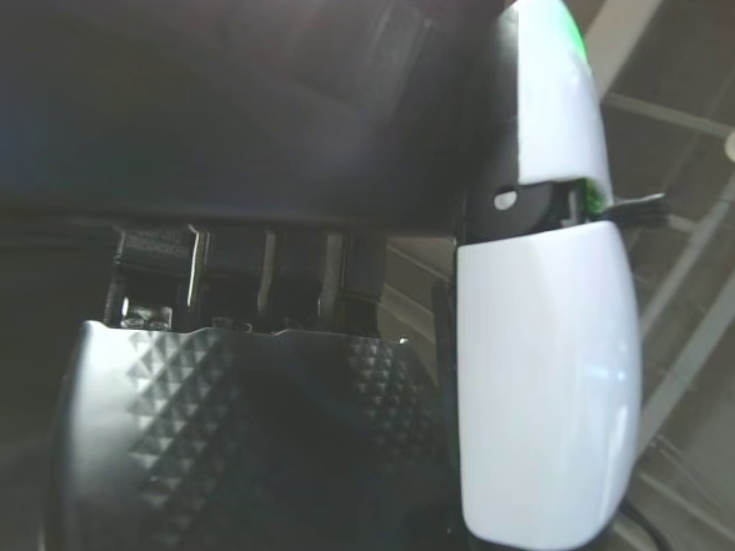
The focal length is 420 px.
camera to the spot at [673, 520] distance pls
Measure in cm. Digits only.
182.0
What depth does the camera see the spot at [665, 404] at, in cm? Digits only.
174.8
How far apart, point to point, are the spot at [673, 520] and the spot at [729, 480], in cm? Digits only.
32.8
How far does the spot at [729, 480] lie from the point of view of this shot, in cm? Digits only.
180.2
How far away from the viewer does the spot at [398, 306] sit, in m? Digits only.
2.102
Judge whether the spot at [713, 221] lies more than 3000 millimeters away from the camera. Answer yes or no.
no
